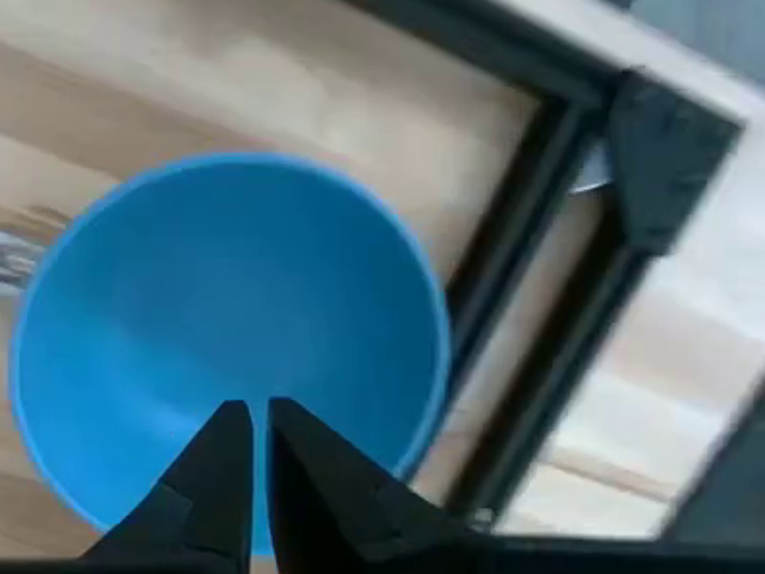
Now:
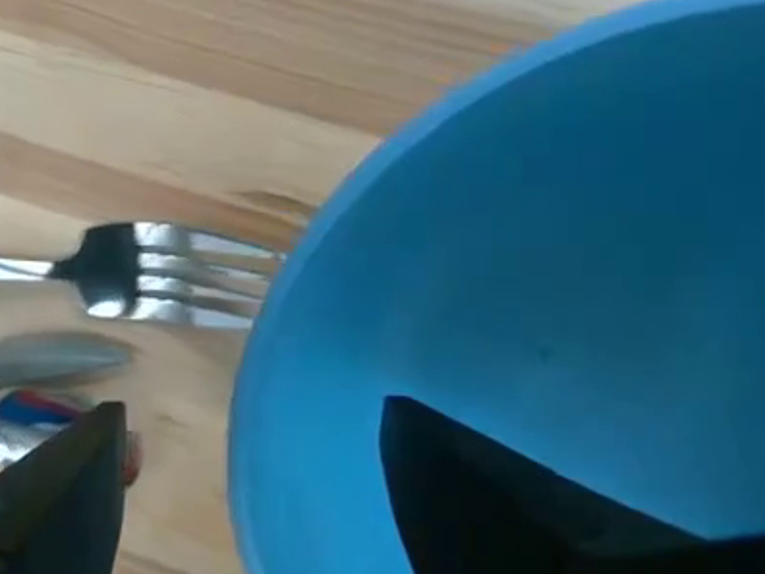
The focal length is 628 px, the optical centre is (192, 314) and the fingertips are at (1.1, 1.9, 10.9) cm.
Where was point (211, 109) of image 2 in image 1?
[8, 150]
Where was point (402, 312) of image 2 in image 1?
[127, 289]
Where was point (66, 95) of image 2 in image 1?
out of view
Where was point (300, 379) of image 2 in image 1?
[60, 327]
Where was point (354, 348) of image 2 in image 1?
[91, 311]
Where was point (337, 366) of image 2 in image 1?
[84, 320]
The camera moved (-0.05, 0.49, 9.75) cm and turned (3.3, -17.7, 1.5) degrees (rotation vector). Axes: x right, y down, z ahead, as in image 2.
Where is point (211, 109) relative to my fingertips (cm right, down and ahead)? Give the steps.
In image 1: (8, 150)
Lens distortion: small
With the camera's turn undone = (8, 150) rotated by (-3.3, 17.7, -1.5) degrees = (205, 196)
Disparity in y = 196 - 109 = 87 px
Pixels from centre = 196 - 314 = -118 px
Depth = (focal length * move down - pixels from centre * move ahead) / disparity = (628 * 0.49 - (-118) * 9.75) / 87 = (307.72 - (-1150.5)) / 87 = 1458.22 / 87 = 16.8 cm
Right of the camera = (x - centre x) * depth / focal length = (211 - 192) * 16.8 / 628 = 0.5 cm
Down from the camera = (y - centre y) * depth / focal length = (109 - 314) * 16.8 / 628 = -5.5 cm
Offset = (right, down, depth) - fingertips = (0.5, -5.5, 16.8) - (1.1, 1.9, 10.9) = (-0.6, -7.4, 5.9) cm
Is that point where the fingertips would close? no
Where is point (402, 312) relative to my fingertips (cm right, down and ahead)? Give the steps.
In image 1: (127, 289)
Lens distortion: small
With the camera's turn undone = (127, 289) rotated by (-3.3, 17.7, -1.5) degrees = (323, 325)
Disparity in x = 323 - 402 = -79 px
Pixels from centre = 323 - 192 = 131 px
Depth = (focal length * move right - pixels from centre * move ahead) / disparity = (628 * (-0.05) - 131 * 9.75) / (-79) = (-31.4 - 1277.25) / (-79) = -1308.65 / (-79) = 16.6 cm
Right of the camera = (x - centre x) * depth / focal length = (402 - 192) * 16.6 / 628 = 5.6 cm
Down from the camera = (y - centre y) * depth / focal length = (312 - 314) * 16.6 / 628 = -0.1 cm
Offset = (right, down, depth) - fingertips = (5.6, -0.1, 16.6) - (1.1, 1.9, 10.9) = (4.5, -2.0, 5.7) cm
Is that point where the fingertips would close? no
